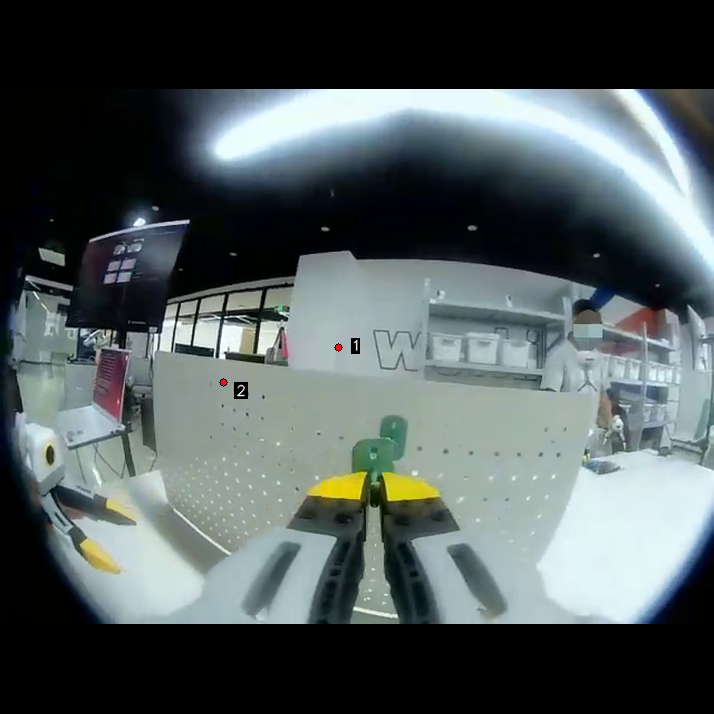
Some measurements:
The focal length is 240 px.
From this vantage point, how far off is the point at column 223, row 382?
27.3 cm.
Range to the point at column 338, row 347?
277.3 cm.
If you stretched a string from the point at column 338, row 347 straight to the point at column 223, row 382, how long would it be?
251.5 cm.
